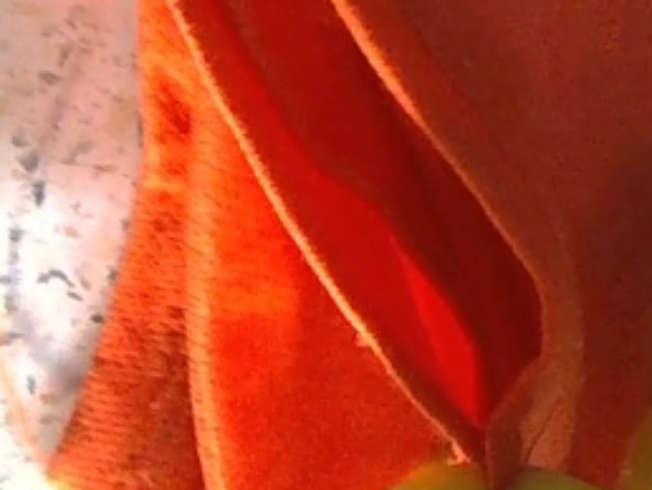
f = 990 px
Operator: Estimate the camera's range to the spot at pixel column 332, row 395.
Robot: Around 12.3 cm
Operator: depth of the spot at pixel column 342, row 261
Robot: Around 10.4 cm
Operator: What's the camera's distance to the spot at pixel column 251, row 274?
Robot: Around 11.5 cm
